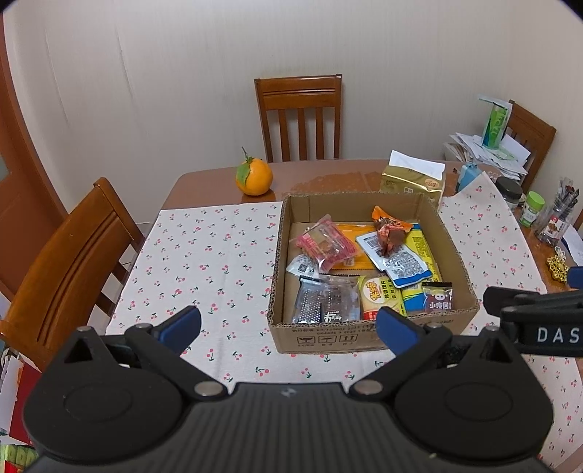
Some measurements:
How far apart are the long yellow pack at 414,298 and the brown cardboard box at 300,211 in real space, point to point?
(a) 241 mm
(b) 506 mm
a
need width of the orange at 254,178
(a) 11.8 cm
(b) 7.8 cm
b
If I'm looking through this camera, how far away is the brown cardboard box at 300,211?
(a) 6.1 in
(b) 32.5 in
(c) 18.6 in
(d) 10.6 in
c
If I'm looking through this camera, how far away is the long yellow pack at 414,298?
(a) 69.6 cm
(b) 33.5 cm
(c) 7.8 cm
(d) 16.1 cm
b
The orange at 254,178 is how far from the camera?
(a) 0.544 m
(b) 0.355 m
a
